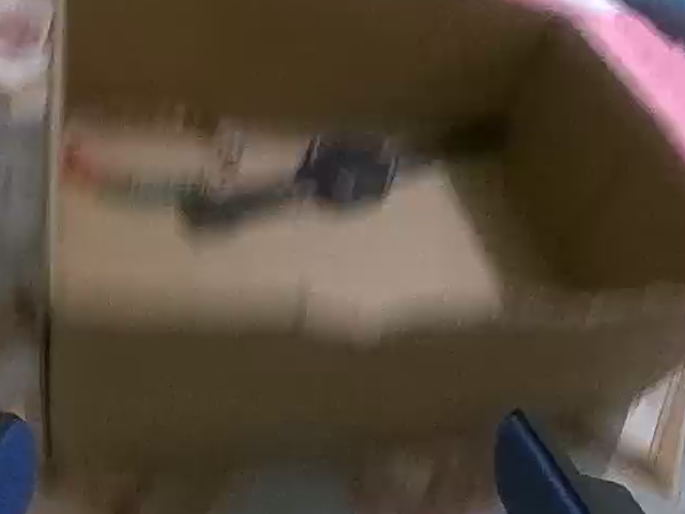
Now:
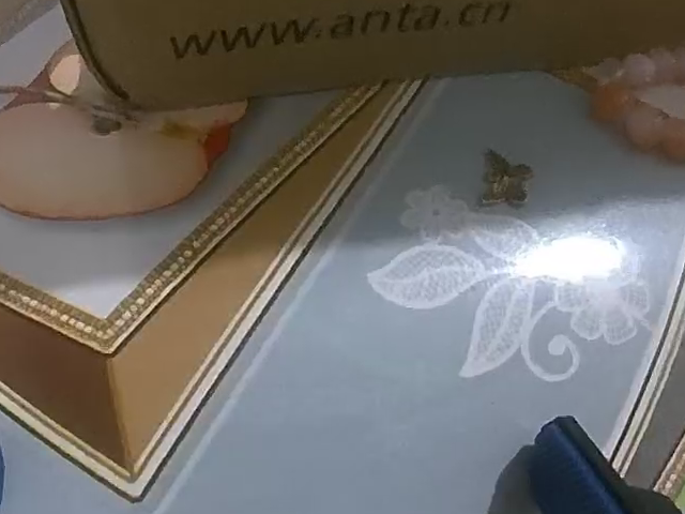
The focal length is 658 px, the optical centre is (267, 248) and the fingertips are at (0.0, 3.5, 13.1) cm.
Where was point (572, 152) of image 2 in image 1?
out of view
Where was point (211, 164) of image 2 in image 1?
out of view
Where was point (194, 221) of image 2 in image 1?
out of view
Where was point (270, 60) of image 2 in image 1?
[159, 462]
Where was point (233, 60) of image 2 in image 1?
[136, 455]
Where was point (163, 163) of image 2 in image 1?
out of view
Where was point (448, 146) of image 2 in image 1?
out of view
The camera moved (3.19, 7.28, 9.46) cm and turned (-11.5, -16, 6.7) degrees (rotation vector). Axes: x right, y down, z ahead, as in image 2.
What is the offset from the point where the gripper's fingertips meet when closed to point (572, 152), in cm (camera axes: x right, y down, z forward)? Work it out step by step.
Same point in image 1: out of view, so can't triangulate
Depth ≈ 14.3 cm
Right of the camera ≈ 7.2 cm
Down from the camera ≈ -2.3 cm
From the fingertips = (right, down, depth) - fingertips = (7.2, -2.3, 14.3) - (0.0, 3.5, 13.1) = (7.2, -5.8, 1.2) cm
Would the fingertips close on that exact spot? no
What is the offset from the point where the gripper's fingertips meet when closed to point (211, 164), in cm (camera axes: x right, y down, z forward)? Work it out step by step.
Same point in image 1: out of view, so can't triangulate
Depth ≈ 14.6 cm
Right of the camera = (x - centre x) · depth / focal length = (211 - 267) · 14.6 / 658 = -1.2 cm
Down from the camera = (y - centre y) · depth / focal length = (164 - 248) · 14.6 / 658 = -1.9 cm
From the fingertips = (right, down, depth) - fingertips = (-1.2, -1.9, 14.6) - (0.0, 3.5, 13.1) = (-1.2, -5.4, 1.5) cm
Would the fingertips close on that exact spot? no
